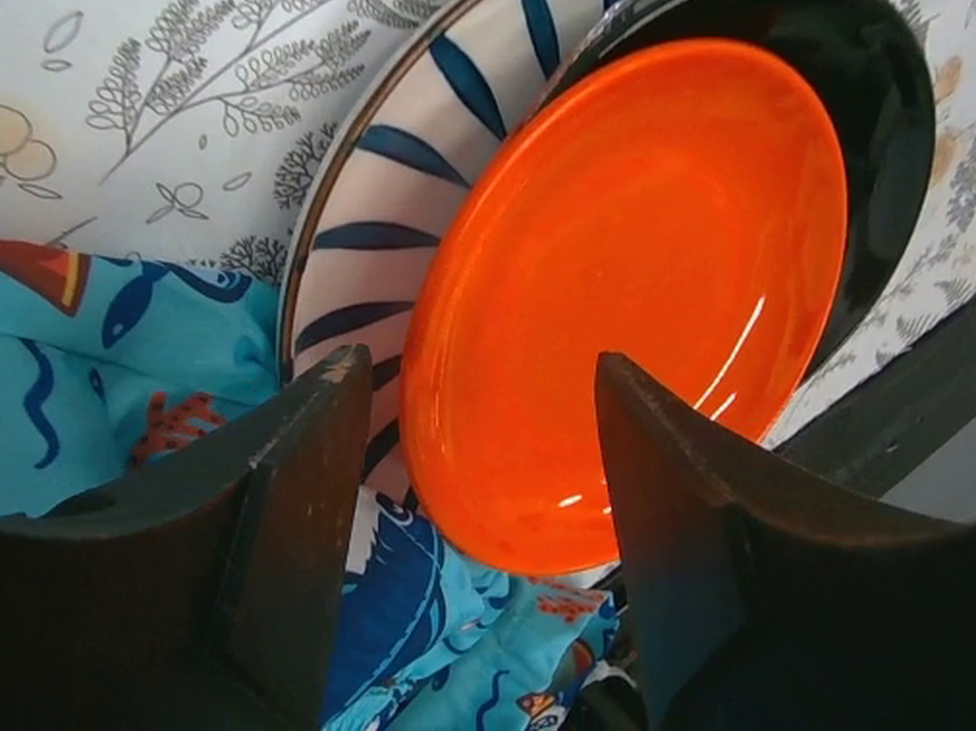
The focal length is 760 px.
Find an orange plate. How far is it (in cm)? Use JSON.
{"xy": [660, 220], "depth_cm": 20.6}
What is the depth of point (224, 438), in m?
0.10
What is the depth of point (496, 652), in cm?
26.9
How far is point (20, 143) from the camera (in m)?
0.14
